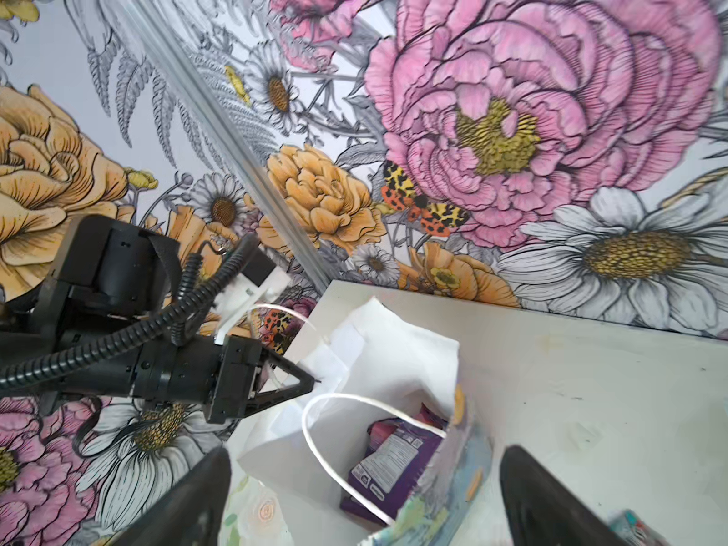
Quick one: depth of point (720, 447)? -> 33.4 cm
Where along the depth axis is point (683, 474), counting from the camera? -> 33.1 cm
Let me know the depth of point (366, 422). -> 41.7 cm
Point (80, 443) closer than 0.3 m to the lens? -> Nope
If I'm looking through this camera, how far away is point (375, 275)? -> 71.4 cm
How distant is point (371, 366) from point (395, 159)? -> 28.0 cm
